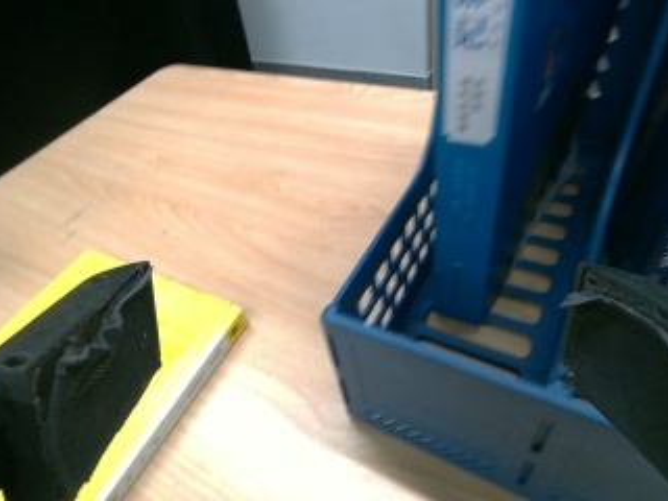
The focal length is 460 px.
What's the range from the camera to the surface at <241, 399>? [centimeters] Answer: It's roughly 25.6 cm from the lens.
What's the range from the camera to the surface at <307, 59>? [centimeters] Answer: It's roughly 174.2 cm from the lens.
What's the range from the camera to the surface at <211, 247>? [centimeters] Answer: It's roughly 34.7 cm from the lens.
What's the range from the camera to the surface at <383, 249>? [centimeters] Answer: It's roughly 20.8 cm from the lens.
